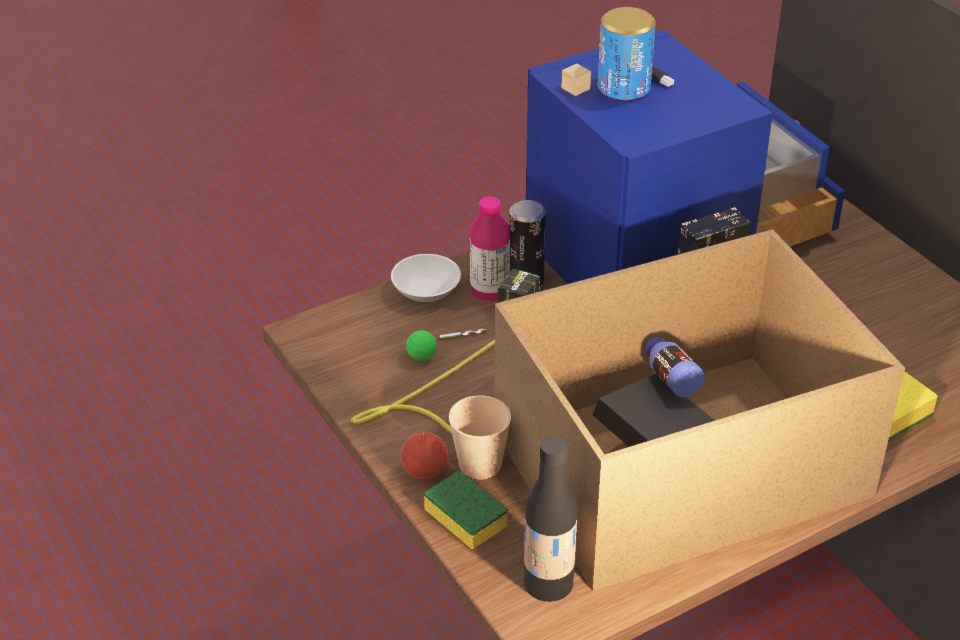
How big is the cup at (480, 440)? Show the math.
Real size ≈ 10.7 cm
Opposite edges: (480, 395), (480, 478)
Size in pixels = 478 − 395 = 83 px
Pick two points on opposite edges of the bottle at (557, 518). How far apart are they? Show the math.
Real size ≈ 5.8 cm
Opposite edges: (525, 518), (576, 519)
Size in pixels = √((576 − 525)² + (519 − 518)²) = 51 px
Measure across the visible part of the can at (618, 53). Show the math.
Real size ≈ 7.2 cm
Opposite edges: (599, 52), (652, 56)
Size in pixels = √((652 − 599)² + (56 − 52)²) = 53 px
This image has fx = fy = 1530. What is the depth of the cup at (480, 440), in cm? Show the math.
Depth = focal length × real size ÷ size in pixels = 1530 × 10.7 ÷ 83 = 197.2 cm
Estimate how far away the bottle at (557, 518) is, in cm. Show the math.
Depth = focal length × real size ÷ size in pixels = 1530 × 5.8 ÷ 51 = 174.0 cm
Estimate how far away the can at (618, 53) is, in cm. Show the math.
Depth = focal length × real size ÷ size in pixels = 1530 × 7.2 ÷ 53 = 207.8 cm
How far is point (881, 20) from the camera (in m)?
2.24
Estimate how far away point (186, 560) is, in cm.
282.8
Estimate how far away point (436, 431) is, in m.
2.04
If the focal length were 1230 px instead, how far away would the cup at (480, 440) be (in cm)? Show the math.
Depth = focal length × real size ÷ size in pixels = 1230 × 10.7 ÷ 83 = 158.6 cm
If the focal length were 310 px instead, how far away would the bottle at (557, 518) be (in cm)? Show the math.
Depth = focal length × real size ÷ size in pixels = 310 × 5.8 ÷ 51 = 35.3 cm
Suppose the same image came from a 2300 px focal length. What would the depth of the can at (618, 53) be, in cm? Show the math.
Depth = focal length × real size ÷ size in pixels = 2300 × 7.2 ÷ 53 = 312.5 cm
